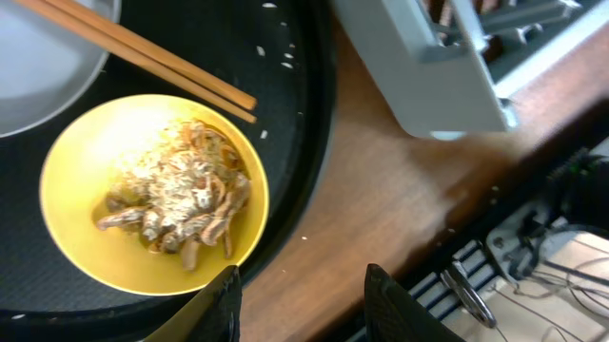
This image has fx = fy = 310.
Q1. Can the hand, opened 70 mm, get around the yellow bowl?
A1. no

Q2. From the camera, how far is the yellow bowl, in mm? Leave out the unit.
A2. 175

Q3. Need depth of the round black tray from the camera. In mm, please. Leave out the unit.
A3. 225

